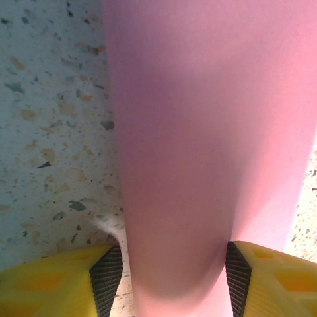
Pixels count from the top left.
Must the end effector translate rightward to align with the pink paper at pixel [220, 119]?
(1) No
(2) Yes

(2) Yes

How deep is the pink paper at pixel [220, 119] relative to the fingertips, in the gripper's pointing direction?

0.9 cm

